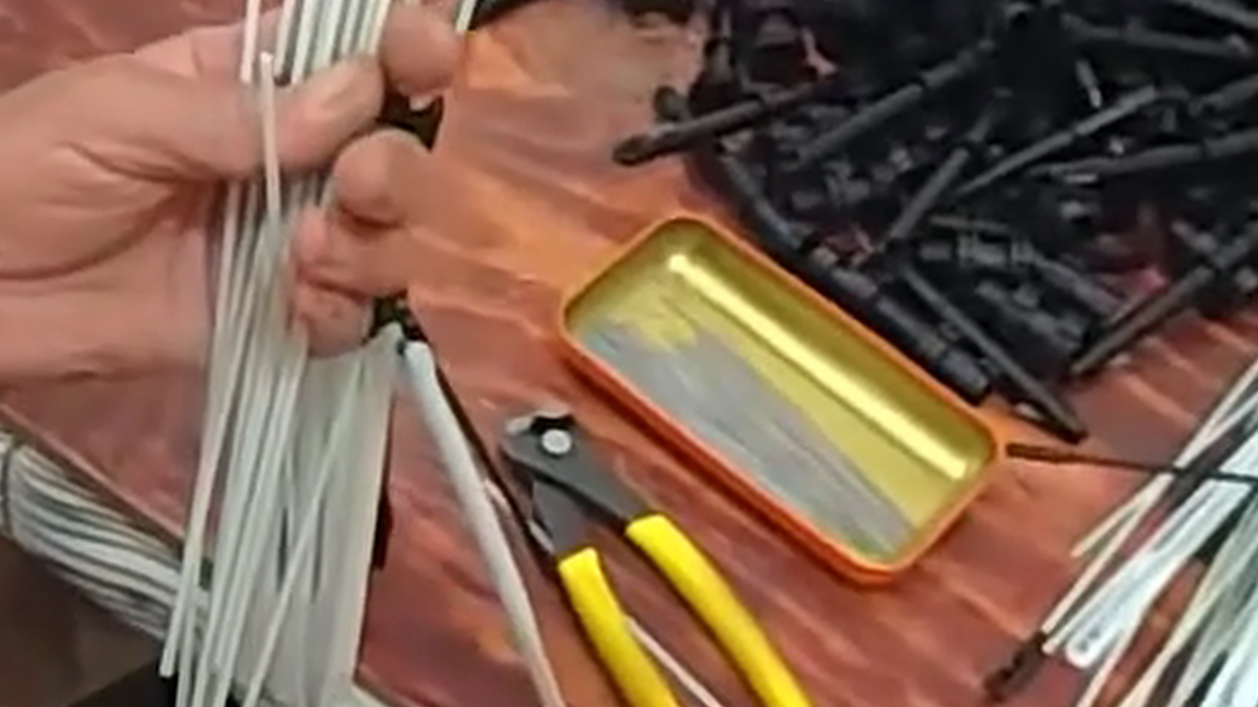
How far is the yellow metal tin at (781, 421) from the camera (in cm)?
56.6
